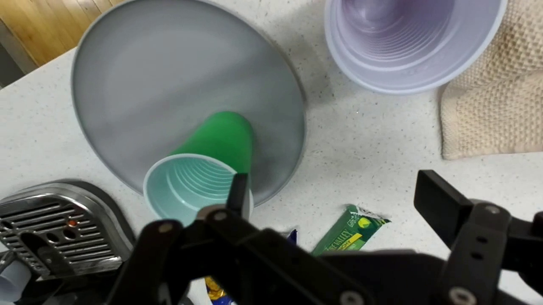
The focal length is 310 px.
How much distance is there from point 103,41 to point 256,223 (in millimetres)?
275

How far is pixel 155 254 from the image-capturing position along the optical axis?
0.312 ft

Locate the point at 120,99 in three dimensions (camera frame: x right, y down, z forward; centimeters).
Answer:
(-16.6, -5.7, 33.7)

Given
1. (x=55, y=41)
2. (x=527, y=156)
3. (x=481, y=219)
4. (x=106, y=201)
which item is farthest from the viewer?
(x=55, y=41)

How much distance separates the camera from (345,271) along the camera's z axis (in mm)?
88

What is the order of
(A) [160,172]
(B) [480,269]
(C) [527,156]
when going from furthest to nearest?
1. (C) [527,156]
2. (A) [160,172]
3. (B) [480,269]

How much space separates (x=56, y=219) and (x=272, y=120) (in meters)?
0.313

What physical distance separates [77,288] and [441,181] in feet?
1.711

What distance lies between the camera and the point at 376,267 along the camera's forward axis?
3.54 inches

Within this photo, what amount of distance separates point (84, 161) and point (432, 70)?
1.298 ft

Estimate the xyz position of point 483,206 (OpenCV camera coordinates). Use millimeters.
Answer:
(79, 20, 117)

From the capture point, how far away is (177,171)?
28.0 cm

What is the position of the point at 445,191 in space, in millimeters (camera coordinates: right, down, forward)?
(73, 17, 132)

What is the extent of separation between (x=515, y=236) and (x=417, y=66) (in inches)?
5.66

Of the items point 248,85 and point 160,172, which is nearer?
point 160,172

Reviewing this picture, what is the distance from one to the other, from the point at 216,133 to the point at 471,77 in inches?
9.23

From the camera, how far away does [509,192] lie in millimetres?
349

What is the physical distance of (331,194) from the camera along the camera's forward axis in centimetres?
38.0

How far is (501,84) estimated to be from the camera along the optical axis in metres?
0.267

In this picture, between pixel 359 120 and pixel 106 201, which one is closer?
pixel 359 120

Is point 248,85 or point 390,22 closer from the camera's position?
point 390,22

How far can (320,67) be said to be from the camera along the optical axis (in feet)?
1.001

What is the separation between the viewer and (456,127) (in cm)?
31.2
